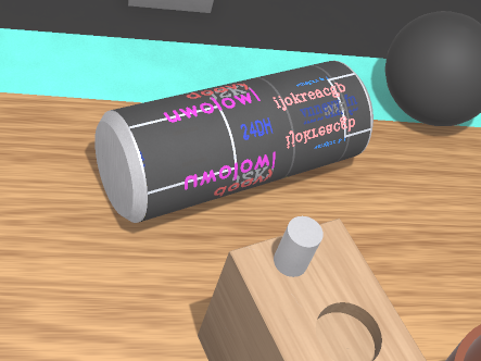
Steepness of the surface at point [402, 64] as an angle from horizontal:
76°
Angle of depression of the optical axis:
50°
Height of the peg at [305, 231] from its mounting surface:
2.1 cm
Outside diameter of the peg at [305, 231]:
1.3 cm
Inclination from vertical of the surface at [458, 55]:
54°
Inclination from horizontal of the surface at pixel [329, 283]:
0°
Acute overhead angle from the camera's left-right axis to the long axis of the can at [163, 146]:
28°
